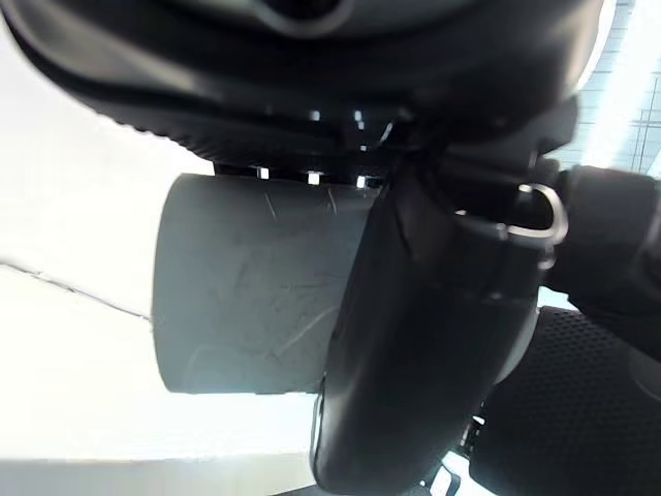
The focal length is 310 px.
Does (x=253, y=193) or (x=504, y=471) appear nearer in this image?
(x=253, y=193)

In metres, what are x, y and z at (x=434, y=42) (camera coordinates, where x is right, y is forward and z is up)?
(0.012, 0.041, 0.029)

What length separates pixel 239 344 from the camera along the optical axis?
3.12 inches

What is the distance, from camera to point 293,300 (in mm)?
80

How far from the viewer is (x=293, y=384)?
3.22 inches

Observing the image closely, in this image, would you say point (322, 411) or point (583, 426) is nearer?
point (322, 411)

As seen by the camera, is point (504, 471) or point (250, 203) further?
point (504, 471)

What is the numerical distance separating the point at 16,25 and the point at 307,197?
58 mm

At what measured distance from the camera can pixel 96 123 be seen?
0.549 meters

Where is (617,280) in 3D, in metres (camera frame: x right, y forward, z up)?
(0.106, 0.121, -0.008)

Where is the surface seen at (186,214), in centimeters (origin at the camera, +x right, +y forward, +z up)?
(-3.9, 7.7, 1.1)

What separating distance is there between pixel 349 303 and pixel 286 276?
0.064 feet

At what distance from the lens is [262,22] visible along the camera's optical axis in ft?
0.130

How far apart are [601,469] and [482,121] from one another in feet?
0.456

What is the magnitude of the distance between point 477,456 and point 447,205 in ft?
0.467

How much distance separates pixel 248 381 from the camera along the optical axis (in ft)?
0.267

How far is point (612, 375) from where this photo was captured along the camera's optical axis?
0.125 metres

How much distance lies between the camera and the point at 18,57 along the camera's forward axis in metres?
0.448

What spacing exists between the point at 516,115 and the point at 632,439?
13.3 cm

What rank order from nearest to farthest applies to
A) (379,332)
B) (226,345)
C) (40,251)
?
1. (379,332)
2. (226,345)
3. (40,251)

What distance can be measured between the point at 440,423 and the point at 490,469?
105mm

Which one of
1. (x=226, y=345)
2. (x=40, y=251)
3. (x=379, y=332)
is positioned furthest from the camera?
(x=40, y=251)

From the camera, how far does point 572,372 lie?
133 mm
